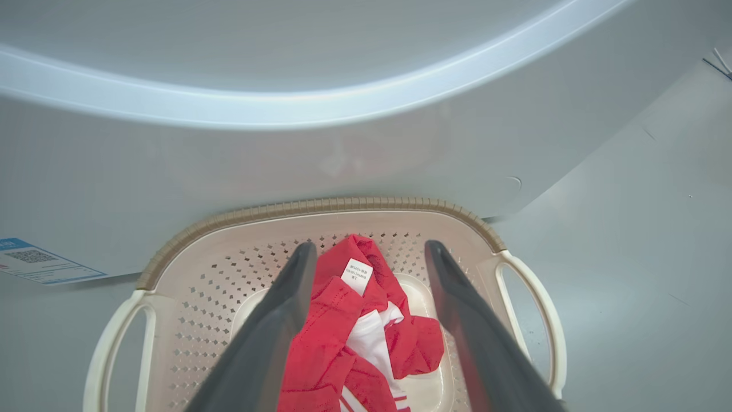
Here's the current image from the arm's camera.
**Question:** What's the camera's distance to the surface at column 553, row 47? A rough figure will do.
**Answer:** 0.16 metres

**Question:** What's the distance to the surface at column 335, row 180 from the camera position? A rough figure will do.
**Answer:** 0.22 metres

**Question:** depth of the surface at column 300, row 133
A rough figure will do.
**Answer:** 0.17 metres

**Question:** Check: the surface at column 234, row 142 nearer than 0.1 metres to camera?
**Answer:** Nope

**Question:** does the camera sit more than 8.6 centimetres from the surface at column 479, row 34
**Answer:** Yep

